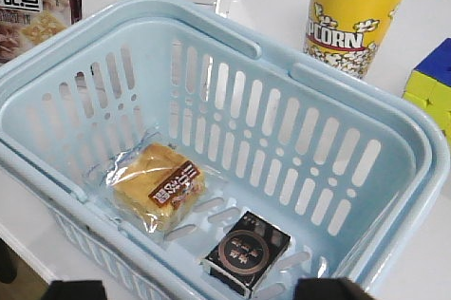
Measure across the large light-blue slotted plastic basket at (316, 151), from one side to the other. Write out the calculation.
Real size: about 26.1 cm
Opposite edges: (107, 271), (289, 48)
Size in pixels = sqrt((289 - 107)^2 + (271 - 48)^2) = 288 px
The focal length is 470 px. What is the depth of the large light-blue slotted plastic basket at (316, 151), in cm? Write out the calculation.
Distance from the camera = focal length * real size / size in pixels = 470 * 26.1 / 288 = 42.6 cm
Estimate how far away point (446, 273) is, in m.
0.476
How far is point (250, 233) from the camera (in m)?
0.461
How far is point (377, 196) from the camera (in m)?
0.389
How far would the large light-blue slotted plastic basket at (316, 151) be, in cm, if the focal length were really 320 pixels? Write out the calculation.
Distance from the camera = focal length * real size / size in pixels = 320 * 26.1 / 288 = 29.0 cm
